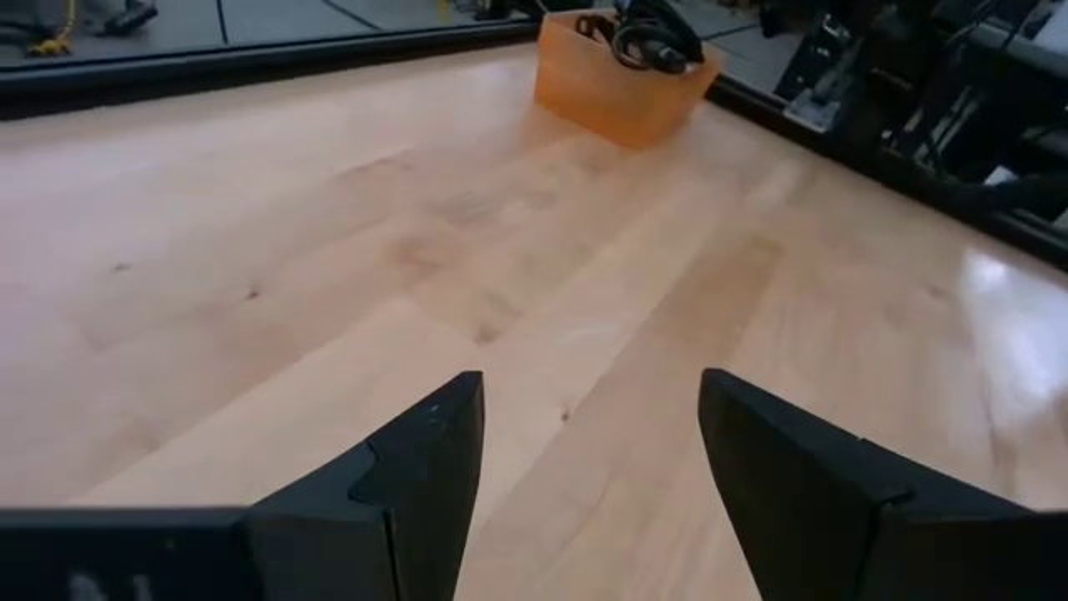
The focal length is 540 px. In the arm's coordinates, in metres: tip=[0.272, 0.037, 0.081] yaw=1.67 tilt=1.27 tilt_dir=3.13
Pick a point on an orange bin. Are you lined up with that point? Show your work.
Orange bin: at (618, 101)
Where the gripper would land if lowered vertically: (478, 594)
Offset right in the image ≈ 0.070 m
Offset up in the image ≈ 0.374 m
Image right, in the arm's axes = (cos(yaw), sin(yaw)) = (cos(1.67), sin(1.67)) = (-0.099, 0.995)
Image up, in the arm's axes = (-sin(yaw), cos(yaw)) = (-0.995, -0.099)
Move = offset right * image right + offset up * image up = 0.070 * (-0.099, 0.995) + 0.374 * (-0.995, -0.099) = (-0.379, 0.033) m
Goal = tip + move = (0.272, 0.037) + (-0.379, 0.033) = (-0.107, 0.070) m
Length of the move = sqrt((-0.379)^2 + 0.033^2) = 0.380 m
Lined up (within 0.02 m)? 0.380 >= 0.02, so no
